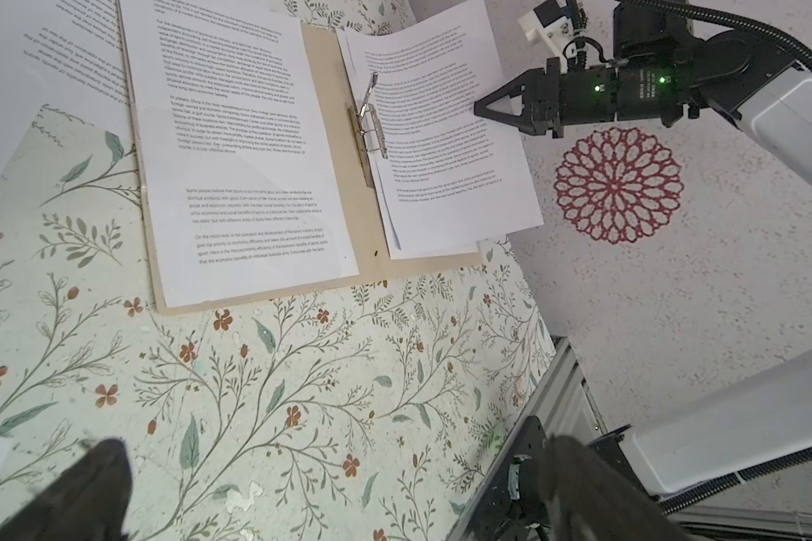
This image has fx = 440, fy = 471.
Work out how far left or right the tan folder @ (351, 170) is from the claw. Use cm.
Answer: Right: 1.3 cm.
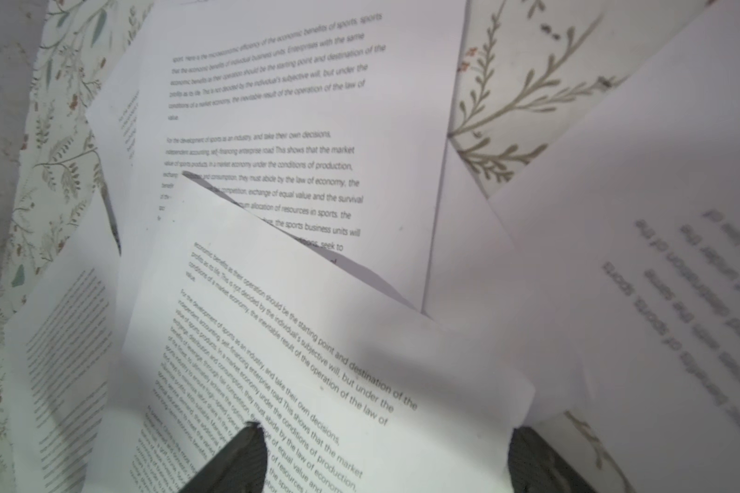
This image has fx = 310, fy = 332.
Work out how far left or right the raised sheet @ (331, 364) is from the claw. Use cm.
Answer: Left: 2.2 cm.
